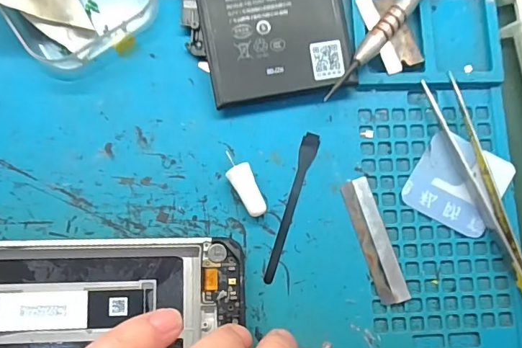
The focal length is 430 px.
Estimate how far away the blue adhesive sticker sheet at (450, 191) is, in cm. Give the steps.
Opposite edges: (422, 153), (502, 194)
Real size across the line of sight ~ 4.1 cm
Apparent size = sqrt((502 - 422)**2 + (194 - 153)**2) = 90 px
Depth = focal length * real size / apparent size = 430 * 4.1 / 90 = 19.6 cm
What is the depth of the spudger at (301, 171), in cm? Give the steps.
Opposite edges: (313, 133), (270, 284)
Real size across the line of sight ~ 7.0 cm
Apparent size = sqrt((313 - 270)**2 + (284 - 133)**2) = 157 px
Depth = focal length * real size / apparent size = 430 * 7.0 / 157 = 19.2 cm
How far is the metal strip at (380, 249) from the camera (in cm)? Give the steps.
Opposite edges: (351, 180), (397, 305)
Real size across the line of sight ~ 5.9 cm
Apparent size = sqrt((397 - 351)**2 + (305 - 180)**2) = 133 px
Depth = focal length * real size / apparent size = 430 * 5.9 / 133 = 19.1 cm
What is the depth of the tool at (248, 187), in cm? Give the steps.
Opposite edges: (227, 149), (260, 217)
Real size across the line of sight ~ 3.3 cm
Apparent size = sqrt((260 - 227)**2 + (217 - 149)**2) = 76 px
Depth = focal length * real size / apparent size = 430 * 3.3 / 76 = 18.7 cm
